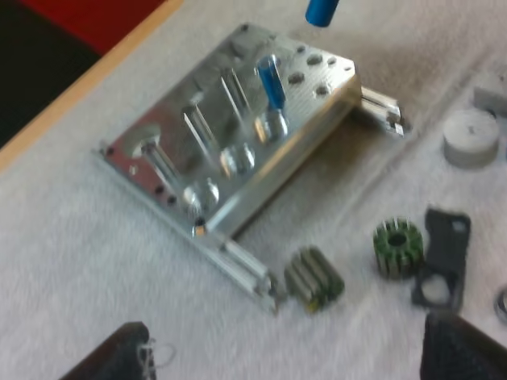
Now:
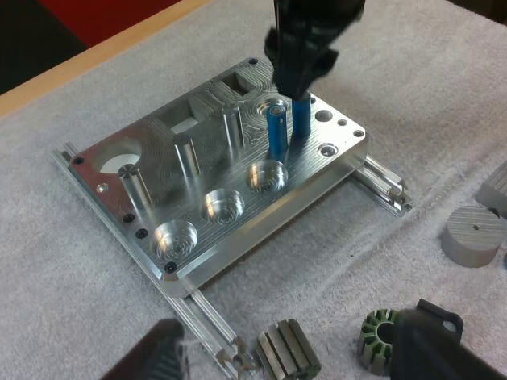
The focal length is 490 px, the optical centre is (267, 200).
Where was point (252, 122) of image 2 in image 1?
[252, 82]
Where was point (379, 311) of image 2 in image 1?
[387, 221]
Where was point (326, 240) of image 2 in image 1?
[338, 175]
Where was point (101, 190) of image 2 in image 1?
[133, 172]
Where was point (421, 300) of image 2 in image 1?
[428, 207]
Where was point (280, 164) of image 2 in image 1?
[280, 112]
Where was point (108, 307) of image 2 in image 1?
[160, 270]
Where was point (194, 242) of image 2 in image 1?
[217, 197]
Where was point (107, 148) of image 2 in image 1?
[131, 136]
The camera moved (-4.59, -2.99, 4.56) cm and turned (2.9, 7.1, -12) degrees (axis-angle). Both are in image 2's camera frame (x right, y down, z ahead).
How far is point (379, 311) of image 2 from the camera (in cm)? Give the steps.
Match in image 1: (387, 221)
Lens distortion: small
Without the rotation = (387, 221) rotated by (-2.9, -7.1, 12) degrees = (316, 263)
Disparity in x = 316 - 379 = -63 px
Pixels from centre = 316 - 267 = 49 px
Depth = (focal length × move right - pixels from centre × move ahead) / disparity = (490 × (-4.59) - 49 × 4.56) / (-63) = (-2249.1 - 223.44) / (-63) = -2472.54 / (-63) = 39.2 cm
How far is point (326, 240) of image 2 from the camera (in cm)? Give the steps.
Match in image 1: (338, 175)
Lens distortion: small
Without the rotation = (338, 175) rotated by (-2.9, -7.1, 12) degrees = (278, 209)
Disparity in x = 278 - 326 = -48 px
Pixels from centre = 278 - 267 = 11 px
Depth = (focal length × move right - pixels from centre × move ahead) / disparity = (490 × (-4.59) - 11 × 4.56) / (-48) = (-2249.1 - 50.16) / (-48) = -2299.26 / (-48) = 47.9 cm
